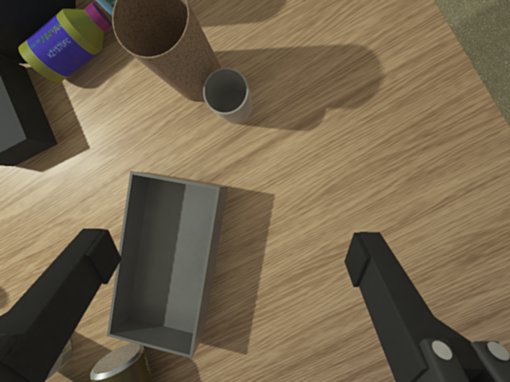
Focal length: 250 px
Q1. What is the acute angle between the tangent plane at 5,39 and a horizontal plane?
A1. 90°

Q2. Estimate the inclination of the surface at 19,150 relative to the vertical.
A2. 0°

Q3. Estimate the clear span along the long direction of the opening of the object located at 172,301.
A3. 0.21 metres

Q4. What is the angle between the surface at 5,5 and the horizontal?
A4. 90°

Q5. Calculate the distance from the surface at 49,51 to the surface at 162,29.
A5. 0.16 metres

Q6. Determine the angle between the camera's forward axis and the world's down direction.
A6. 7°

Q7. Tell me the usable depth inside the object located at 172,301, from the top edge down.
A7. 0.04 metres

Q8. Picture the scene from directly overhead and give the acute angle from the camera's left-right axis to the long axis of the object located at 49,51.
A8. 33°

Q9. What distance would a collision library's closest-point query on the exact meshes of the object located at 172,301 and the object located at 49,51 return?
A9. 0.17 metres

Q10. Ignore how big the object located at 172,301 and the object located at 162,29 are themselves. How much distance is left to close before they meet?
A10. 0.11 metres

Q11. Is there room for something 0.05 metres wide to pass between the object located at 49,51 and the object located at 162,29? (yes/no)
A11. yes

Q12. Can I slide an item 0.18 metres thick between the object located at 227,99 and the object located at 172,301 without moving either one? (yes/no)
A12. no

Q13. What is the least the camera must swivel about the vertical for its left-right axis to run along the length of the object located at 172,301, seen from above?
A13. 80°

